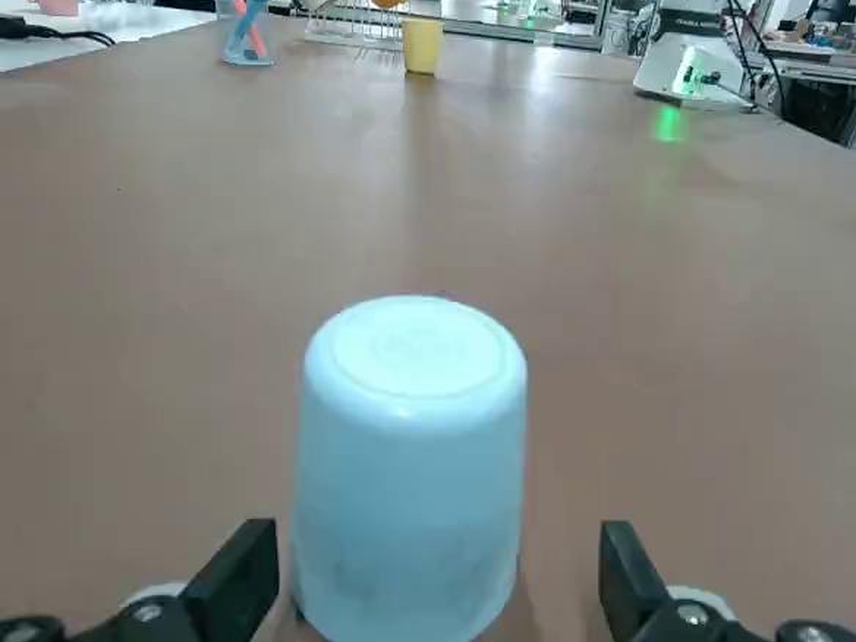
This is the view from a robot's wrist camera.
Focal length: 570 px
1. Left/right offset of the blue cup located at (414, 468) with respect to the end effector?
Left: 0.5 cm
